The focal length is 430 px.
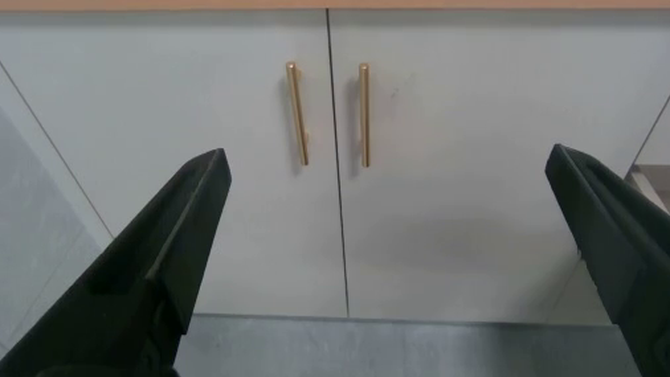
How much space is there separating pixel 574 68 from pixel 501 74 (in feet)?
0.27

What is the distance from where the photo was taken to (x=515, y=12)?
17.07 inches

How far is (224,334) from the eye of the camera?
3.485ft

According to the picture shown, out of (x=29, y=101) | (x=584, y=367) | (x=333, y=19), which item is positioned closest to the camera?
(x=333, y=19)

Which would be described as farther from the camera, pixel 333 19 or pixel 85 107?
pixel 85 107

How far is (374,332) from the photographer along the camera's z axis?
3.405 feet

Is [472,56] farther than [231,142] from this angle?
No

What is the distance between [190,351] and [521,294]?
0.75 metres

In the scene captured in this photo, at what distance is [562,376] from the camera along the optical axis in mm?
924

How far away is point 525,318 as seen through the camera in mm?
902

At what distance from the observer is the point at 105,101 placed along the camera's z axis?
1.824 ft

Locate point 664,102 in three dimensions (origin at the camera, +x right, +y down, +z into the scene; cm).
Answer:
(40.6, -10.6, 50.4)

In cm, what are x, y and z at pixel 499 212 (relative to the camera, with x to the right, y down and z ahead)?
(25.8, 3.7, 66.4)

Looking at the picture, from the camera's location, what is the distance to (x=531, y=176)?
0.61 meters

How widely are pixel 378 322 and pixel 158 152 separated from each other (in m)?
0.68

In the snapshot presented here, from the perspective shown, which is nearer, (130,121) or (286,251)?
(130,121)

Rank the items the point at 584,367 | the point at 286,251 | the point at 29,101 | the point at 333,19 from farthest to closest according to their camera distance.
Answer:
the point at 584,367 > the point at 286,251 > the point at 29,101 > the point at 333,19

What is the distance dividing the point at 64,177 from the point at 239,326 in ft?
1.85

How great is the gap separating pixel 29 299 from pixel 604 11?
0.83 metres

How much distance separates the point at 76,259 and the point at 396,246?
538 millimetres

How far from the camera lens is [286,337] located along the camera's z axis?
1044mm

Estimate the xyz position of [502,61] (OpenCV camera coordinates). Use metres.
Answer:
(0.191, -0.145, 0.479)

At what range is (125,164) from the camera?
2.090 ft
